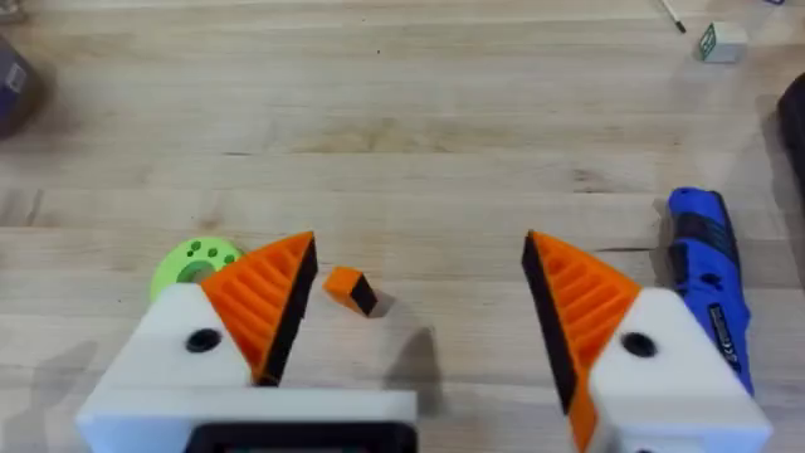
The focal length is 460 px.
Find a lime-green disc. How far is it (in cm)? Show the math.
Location: (194, 263)
Opposite edges: (151, 279), (231, 242)
Span in pixels = sqrt((231 - 151)**2 + (279 - 242)**2) = 88 px
Physical span ~ 8.1 cm
Depth = focal length * physical span / span in pixels = 460 * 8.1 / 88 = 42.3 cm
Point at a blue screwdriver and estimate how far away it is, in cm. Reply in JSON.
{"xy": [708, 283], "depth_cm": 37.6}
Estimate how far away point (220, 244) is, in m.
0.439
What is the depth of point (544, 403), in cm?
37.9
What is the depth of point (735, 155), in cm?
45.4
